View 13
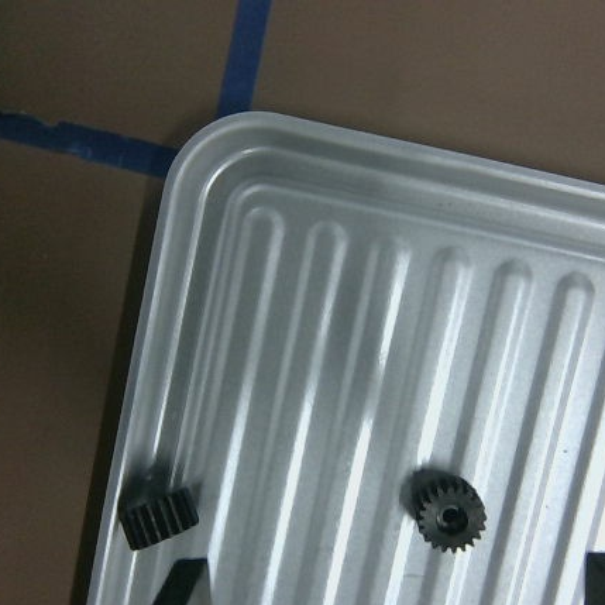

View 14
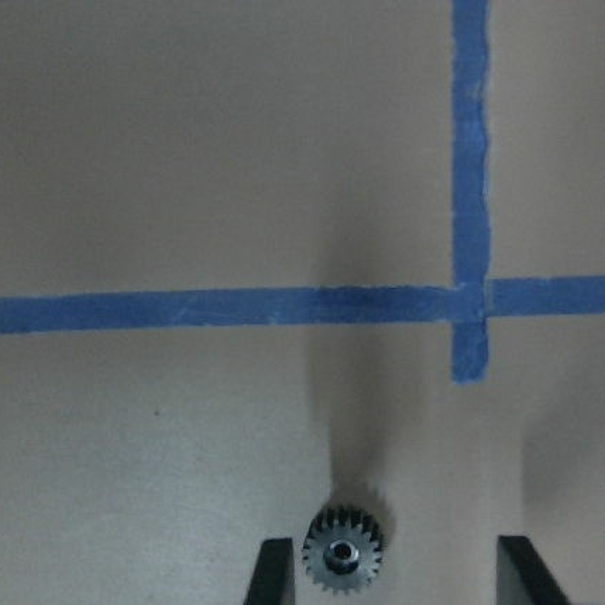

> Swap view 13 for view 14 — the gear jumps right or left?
left
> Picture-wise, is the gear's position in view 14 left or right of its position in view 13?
left
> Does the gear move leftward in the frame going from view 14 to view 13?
no
